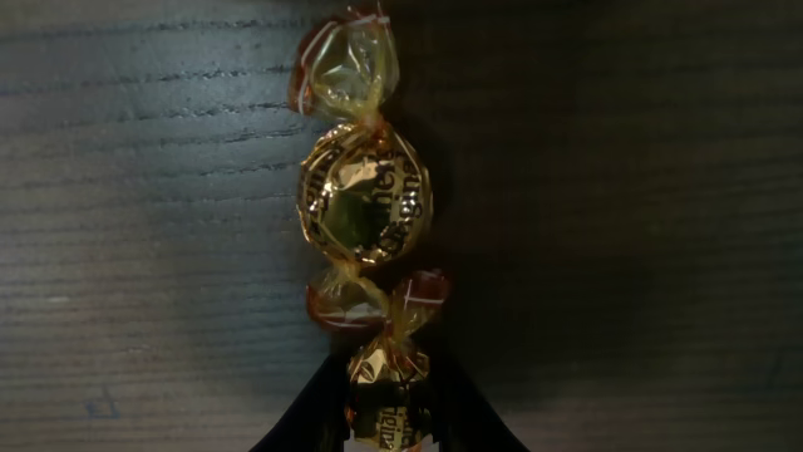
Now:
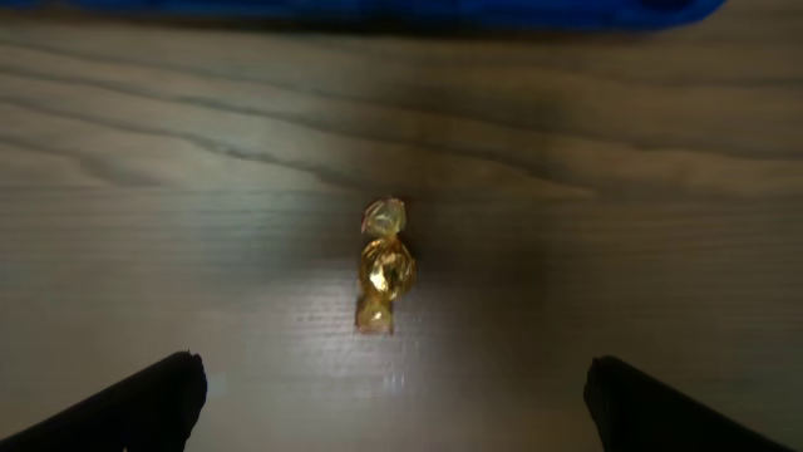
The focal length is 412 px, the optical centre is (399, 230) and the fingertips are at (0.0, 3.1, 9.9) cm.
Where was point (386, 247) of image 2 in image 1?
[355, 143]
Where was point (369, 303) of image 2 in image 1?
[331, 276]
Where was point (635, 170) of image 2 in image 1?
out of view
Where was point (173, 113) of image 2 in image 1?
out of view
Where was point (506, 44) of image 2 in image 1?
out of view
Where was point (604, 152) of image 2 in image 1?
out of view
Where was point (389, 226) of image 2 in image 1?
[360, 90]
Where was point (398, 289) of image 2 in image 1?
[392, 244]
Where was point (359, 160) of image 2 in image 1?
out of view
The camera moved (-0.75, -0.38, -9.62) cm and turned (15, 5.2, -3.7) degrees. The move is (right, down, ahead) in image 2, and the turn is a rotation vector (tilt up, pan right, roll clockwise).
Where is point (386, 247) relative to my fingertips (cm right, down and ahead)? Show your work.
Match in image 1: (355, 143)
Lens distortion: small
Without the rotation = (355, 143) rotated by (-15, -5.2, 3.7) degrees = (320, 248)
Parallax in x = 320 - 386 = -66 px
Pixels from centre = 320 - 399 = -79 px
Depth = (focal length * move right - pixels from centre * move ahead) / parallax = (412 * (-0.75) - (-79) * (-9.62)) / (-66) = (-309 - 759.98) / (-66) = -1068.98 / (-66) = 16.2 cm
Right of the camera = (x - centre x) * depth / focal length = (386 - 399) * 16.2 / 412 = -0.5 cm
Down from the camera = (y - centre y) * depth / focal length = (247 - 230) * 16.2 / 412 = 0.7 cm
Offset = (right, down, depth) - fingertips = (-0.5, 0.7, 16.2) - (0.0, 3.1, 9.9) = (-0.5, -2.4, 6.3) cm
Would the fingertips close on that exact spot? no
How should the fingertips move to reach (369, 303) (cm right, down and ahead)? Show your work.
Match in image 1: (331, 276)
Lens distortion: small
Without the rotation = (331, 276) rotated by (-15, -5.2, 3.7) degrees = (279, 387)
Parallax in x = 279 - 369 = -90 px
Pixels from centre = 279 - 399 = -120 px
Depth = (focal length * move right - pixels from centre * move ahead) / parallax = (412 * (-0.75) - (-120) * (-9.62)) / (-90) = (-309 - 1154.4) / (-90) = -1463.4 / (-90) = 16.3 cm
Right of the camera = (x - centre x) * depth / focal length = (369 - 399) * 16.3 / 412 = -1.2 cm
Down from the camera = (y - centre y) * depth / focal length = (303 - 230) * 16.3 / 412 = 2.9 cm
Offset = (right, down, depth) - fingertips = (-1.2, 2.9, 16.3) - (0.0, 3.1, 9.9) = (-1.2, -0.2, 6.4) cm
Would the fingertips close on that exact spot? no
